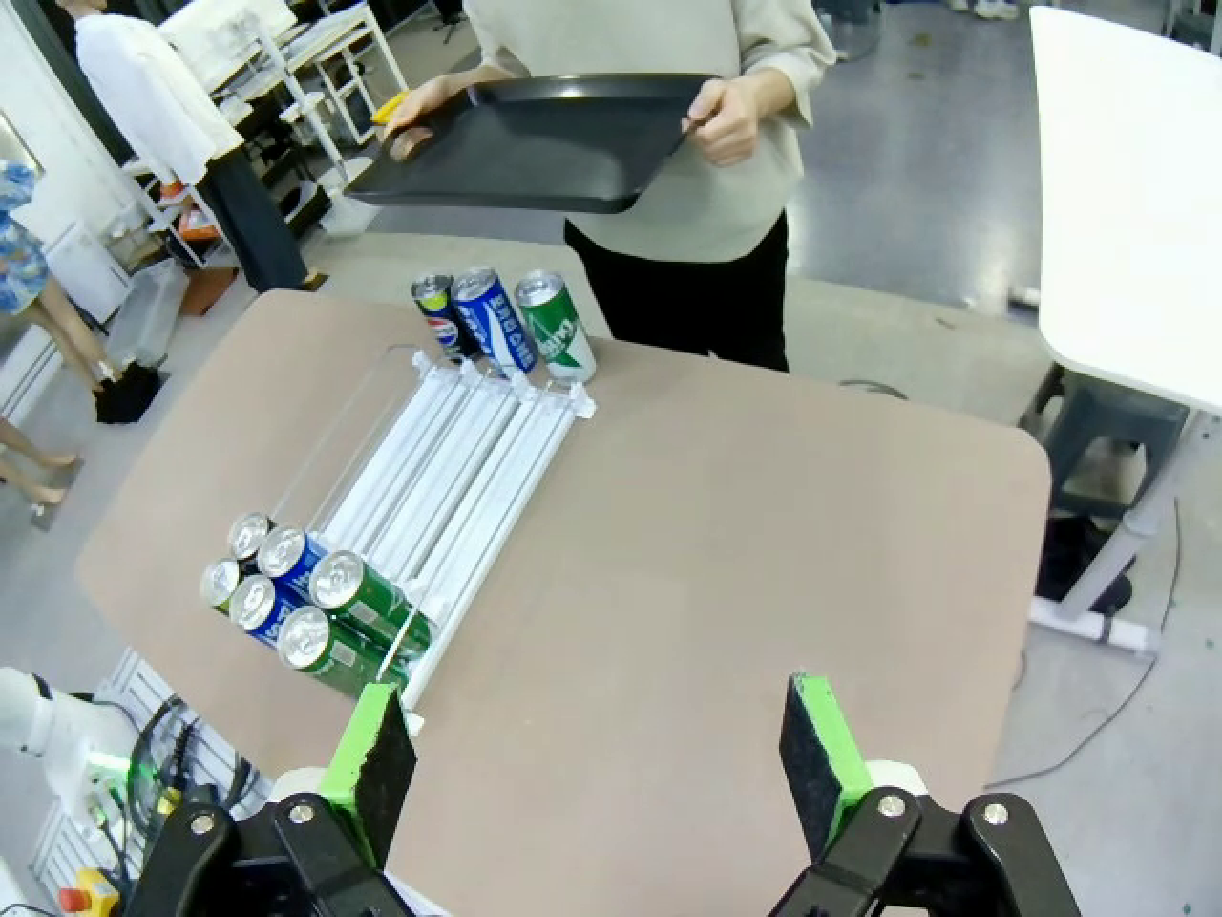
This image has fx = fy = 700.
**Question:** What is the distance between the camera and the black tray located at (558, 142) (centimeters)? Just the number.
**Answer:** 62.2

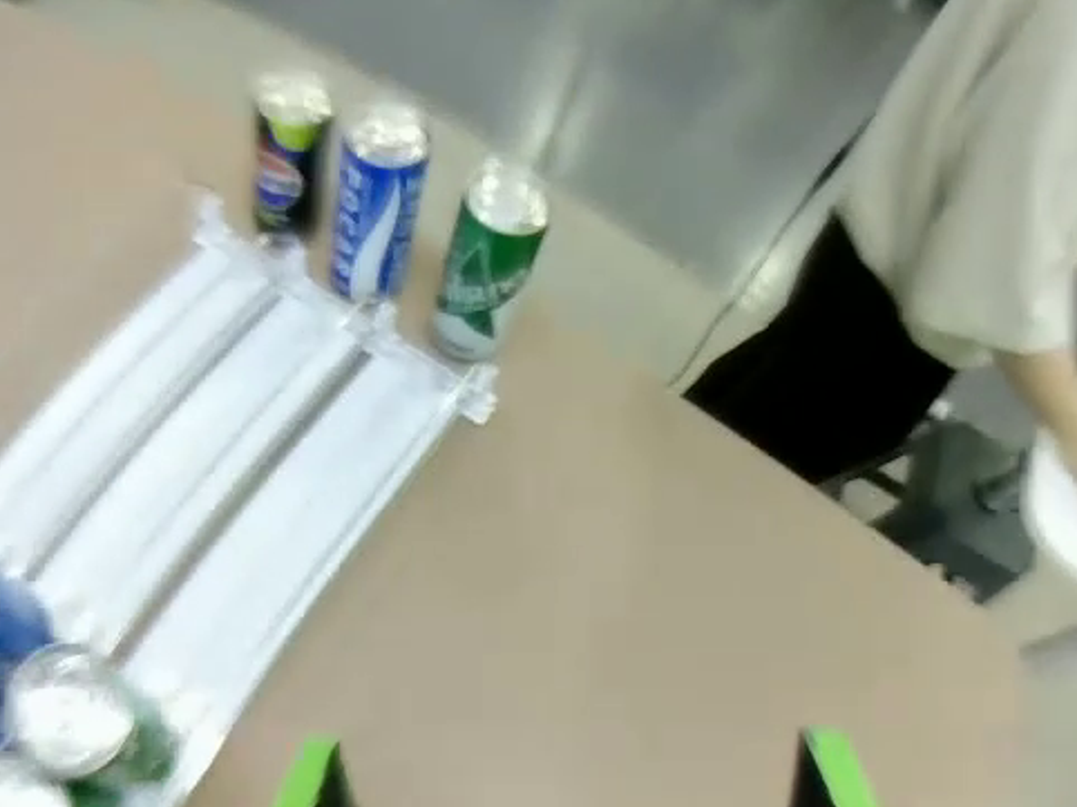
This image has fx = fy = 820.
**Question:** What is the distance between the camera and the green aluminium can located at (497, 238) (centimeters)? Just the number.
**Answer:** 42.1

